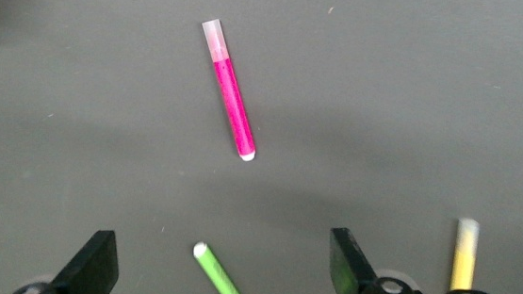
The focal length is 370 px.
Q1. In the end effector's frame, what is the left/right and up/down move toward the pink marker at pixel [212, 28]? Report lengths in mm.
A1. Move the gripper 21 mm left and 124 mm up.

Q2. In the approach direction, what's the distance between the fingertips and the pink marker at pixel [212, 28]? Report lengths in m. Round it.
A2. I'd say 0.17 m.

